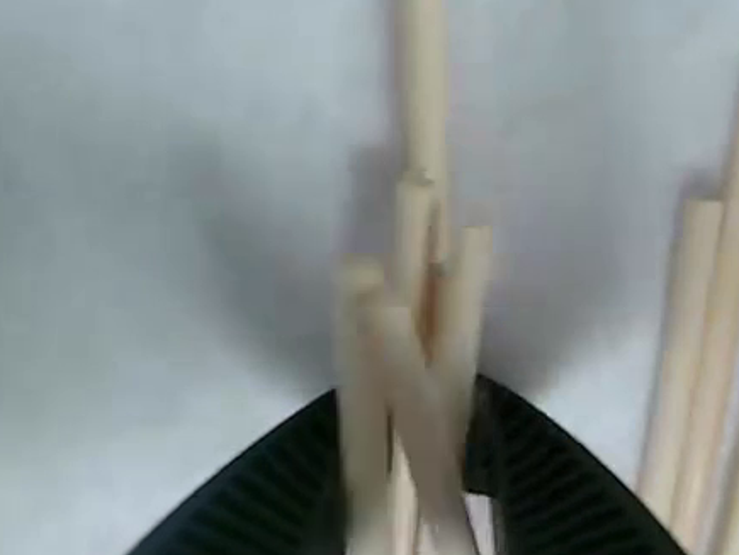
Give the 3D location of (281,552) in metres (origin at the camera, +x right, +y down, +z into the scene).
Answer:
(-0.011, 0.033, 0.094)

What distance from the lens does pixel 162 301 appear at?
0.121 meters

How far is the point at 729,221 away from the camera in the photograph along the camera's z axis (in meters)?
0.121

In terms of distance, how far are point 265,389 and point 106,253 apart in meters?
0.032

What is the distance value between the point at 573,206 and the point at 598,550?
0.054m

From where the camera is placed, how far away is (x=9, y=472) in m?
0.129

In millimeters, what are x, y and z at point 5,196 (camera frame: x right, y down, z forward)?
(-52, -12, 115)

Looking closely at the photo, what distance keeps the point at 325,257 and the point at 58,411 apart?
49 millimetres

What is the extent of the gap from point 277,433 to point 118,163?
0.045m

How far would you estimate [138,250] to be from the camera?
0.118 meters

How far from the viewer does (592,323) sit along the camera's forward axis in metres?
0.127

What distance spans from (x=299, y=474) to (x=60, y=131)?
0.058 m

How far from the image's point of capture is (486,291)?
0.408 feet

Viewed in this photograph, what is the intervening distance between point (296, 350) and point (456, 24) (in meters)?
0.056

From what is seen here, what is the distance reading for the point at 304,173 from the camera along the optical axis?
0.116m

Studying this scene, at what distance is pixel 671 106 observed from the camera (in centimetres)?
11.6

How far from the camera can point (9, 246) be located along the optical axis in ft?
0.386

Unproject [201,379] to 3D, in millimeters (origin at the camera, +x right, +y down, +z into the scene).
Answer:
(-27, 16, 126)
